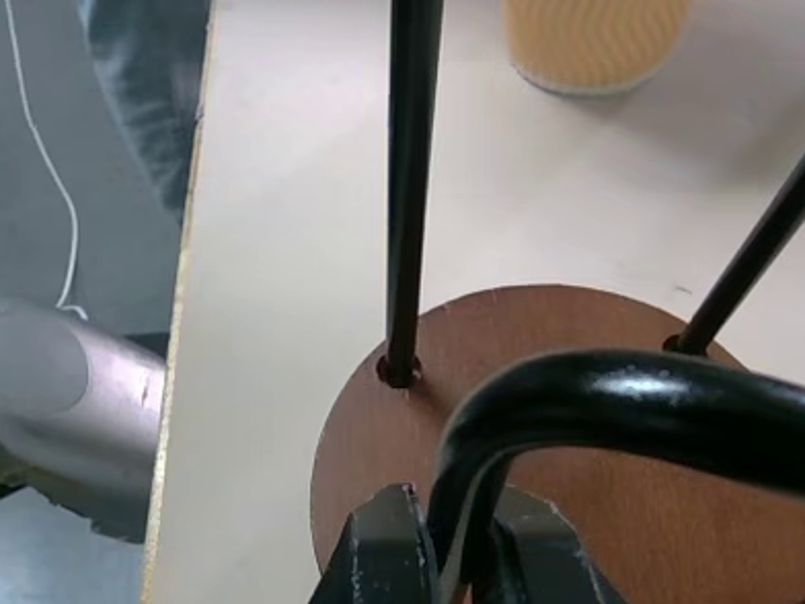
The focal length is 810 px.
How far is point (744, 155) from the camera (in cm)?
23.0
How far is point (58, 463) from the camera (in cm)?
36.9
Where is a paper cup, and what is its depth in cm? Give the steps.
Pixel: (598, 1)
Edges: (504, 12), (686, 12)
Apparent size = 686 - 504 = 182 px
Real size ~ 5.2 cm
Distance from the camera = focal length * real size / apparent size = 810 * 5.2 / 182 = 23.1 cm
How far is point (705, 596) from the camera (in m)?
0.145
